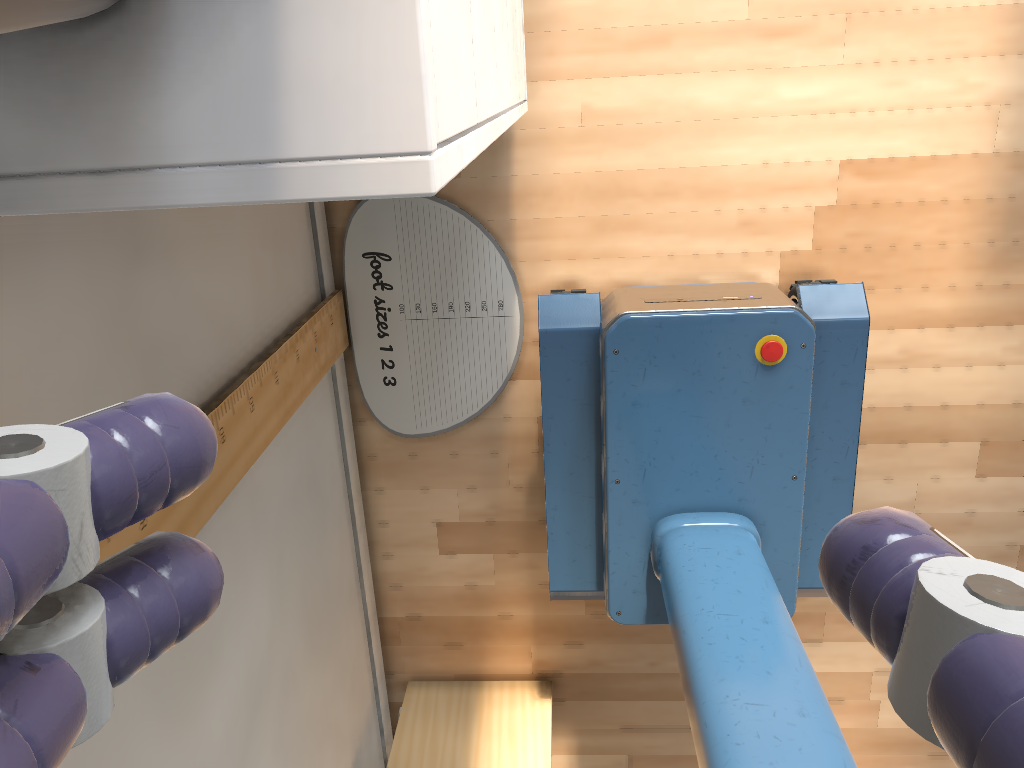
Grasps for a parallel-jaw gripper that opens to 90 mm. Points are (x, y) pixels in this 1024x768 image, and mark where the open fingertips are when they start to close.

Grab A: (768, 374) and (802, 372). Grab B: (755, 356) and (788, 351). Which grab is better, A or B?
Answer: B

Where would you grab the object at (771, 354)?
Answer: [[746, 360], [796, 339]]

